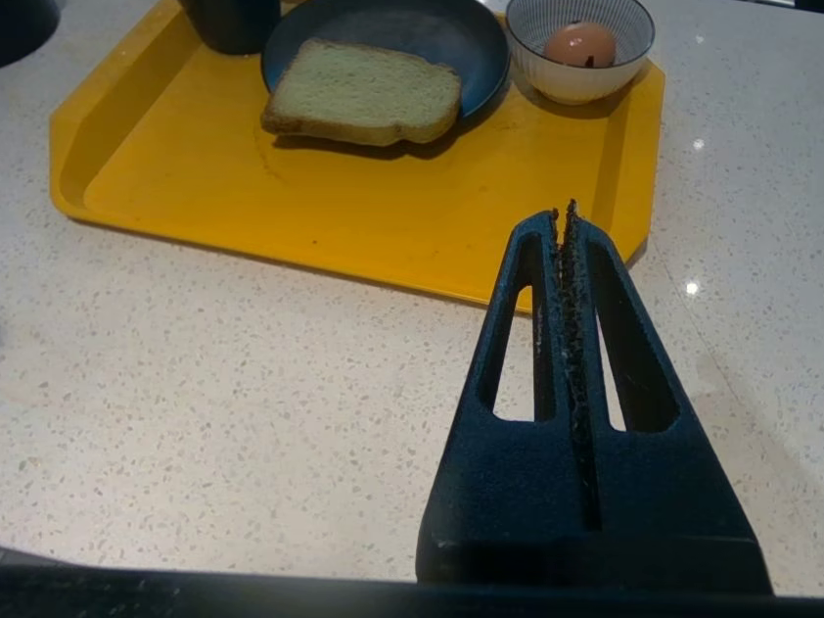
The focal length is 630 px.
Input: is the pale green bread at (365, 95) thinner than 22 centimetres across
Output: Yes
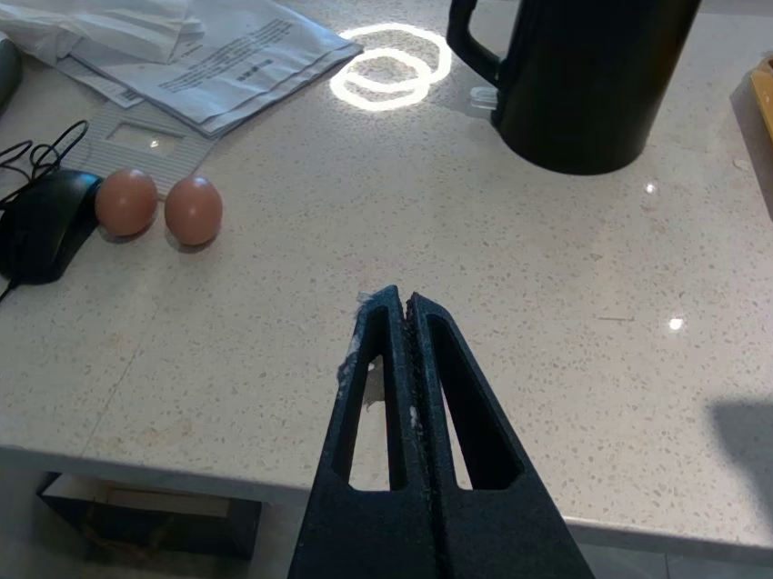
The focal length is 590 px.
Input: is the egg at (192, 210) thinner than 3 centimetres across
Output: No
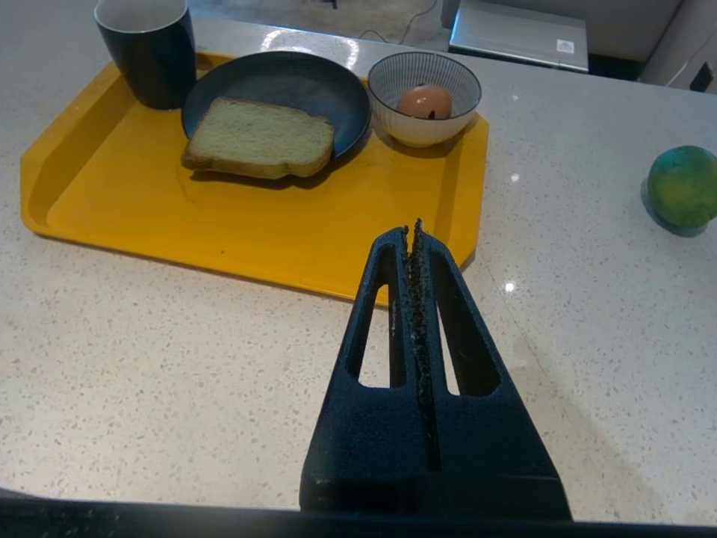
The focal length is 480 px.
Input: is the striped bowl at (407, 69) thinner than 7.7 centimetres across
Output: No
